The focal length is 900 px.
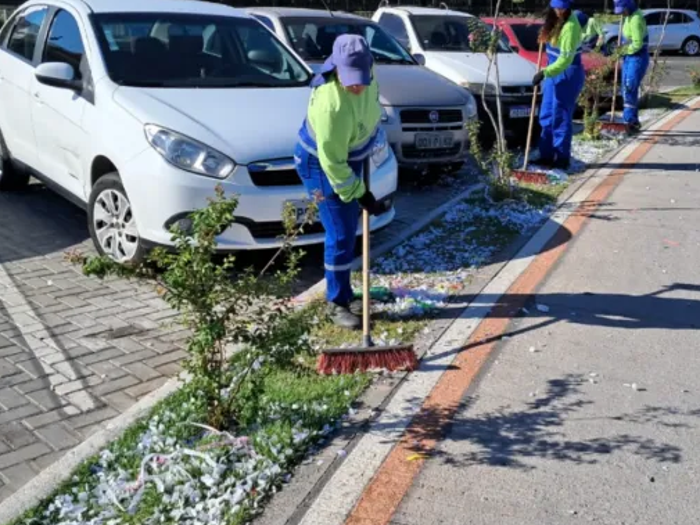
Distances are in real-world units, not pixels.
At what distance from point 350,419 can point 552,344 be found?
4.87 feet

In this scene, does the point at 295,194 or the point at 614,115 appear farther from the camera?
the point at 614,115

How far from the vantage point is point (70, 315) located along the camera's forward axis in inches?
219

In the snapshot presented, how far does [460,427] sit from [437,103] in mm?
5301

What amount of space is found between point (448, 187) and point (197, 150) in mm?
4037

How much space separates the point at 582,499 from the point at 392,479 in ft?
2.50

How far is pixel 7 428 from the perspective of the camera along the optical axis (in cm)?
417

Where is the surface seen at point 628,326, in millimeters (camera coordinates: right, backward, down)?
(1686, -5372, 386)

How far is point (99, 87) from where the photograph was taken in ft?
20.9

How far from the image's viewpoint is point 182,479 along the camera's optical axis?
11.8 feet

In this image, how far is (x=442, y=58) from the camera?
11275mm

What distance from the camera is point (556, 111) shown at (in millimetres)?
9526

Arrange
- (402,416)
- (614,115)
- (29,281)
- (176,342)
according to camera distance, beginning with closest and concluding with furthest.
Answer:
(402,416) → (176,342) → (29,281) → (614,115)

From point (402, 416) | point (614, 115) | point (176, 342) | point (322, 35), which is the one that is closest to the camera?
point (402, 416)

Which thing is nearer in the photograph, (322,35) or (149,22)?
(149,22)

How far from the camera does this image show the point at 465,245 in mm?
6964

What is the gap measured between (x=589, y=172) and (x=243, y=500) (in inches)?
290

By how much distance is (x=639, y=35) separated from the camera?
1181cm

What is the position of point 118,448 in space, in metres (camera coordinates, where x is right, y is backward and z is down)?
(-0.99, -3.88, 0.79)

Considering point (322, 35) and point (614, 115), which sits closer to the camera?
point (322, 35)

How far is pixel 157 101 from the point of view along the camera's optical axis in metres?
6.12

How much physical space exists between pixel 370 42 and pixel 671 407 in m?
7.11

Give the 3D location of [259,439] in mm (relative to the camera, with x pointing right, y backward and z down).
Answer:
(-387, -3873, 763)
